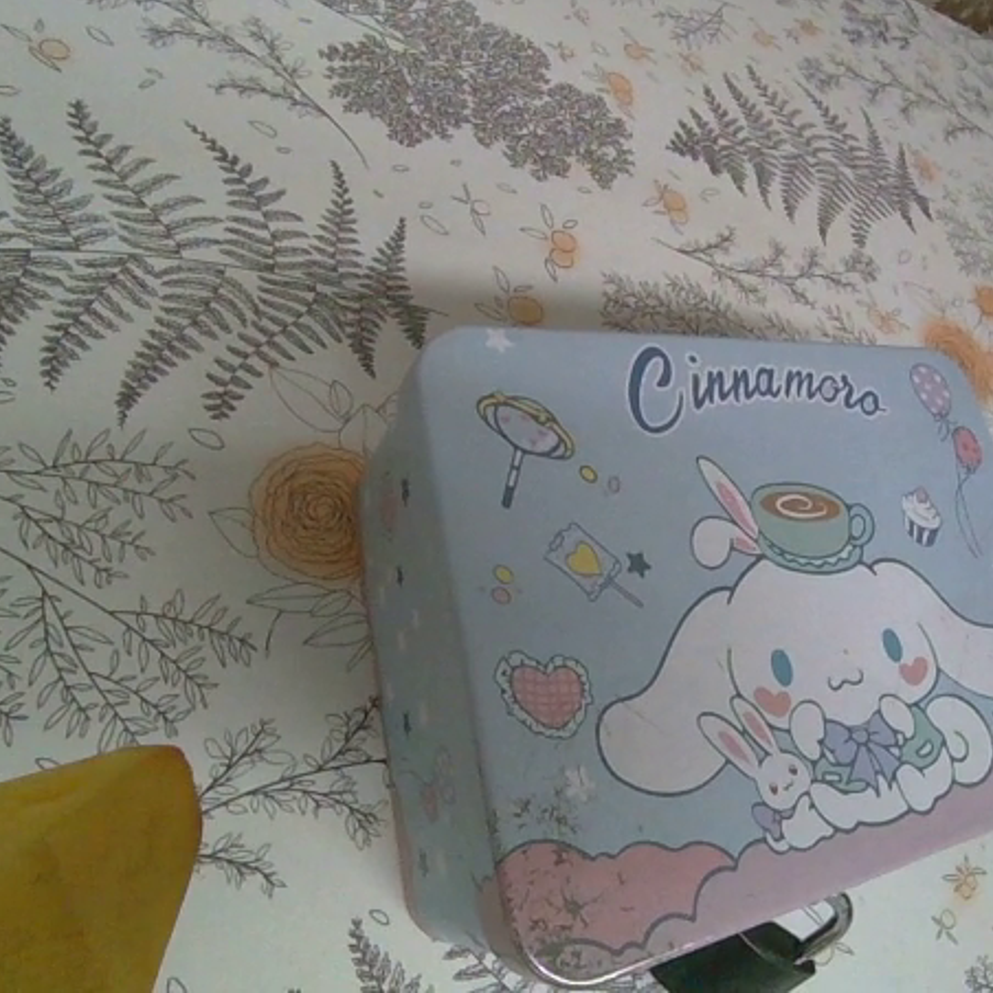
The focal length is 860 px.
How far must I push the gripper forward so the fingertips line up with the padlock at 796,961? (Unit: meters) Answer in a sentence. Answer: In the pointing direction, the distance still to close between the jaws and the padlock at 796,961 is 0.069 meters.
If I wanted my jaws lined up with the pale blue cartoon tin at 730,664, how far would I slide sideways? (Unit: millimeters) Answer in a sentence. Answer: I need to move sideways to line up with the pale blue cartoon tin at 730,664, and the move is 25 millimeters right.
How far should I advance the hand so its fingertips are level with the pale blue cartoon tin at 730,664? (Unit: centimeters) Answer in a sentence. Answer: Projected onto the approach axis, the distance from the fingertips to the pale blue cartoon tin at 730,664 comes to 7.6 centimeters.
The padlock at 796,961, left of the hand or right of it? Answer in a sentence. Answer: Relative to the gripper, the padlock at 796,961 is on the right.
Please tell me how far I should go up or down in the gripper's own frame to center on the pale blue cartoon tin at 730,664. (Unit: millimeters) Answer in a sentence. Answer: The up/down offset of the pale blue cartoon tin at 730,664 from the tool axis, in the tool frame, is 46 millimeters down.
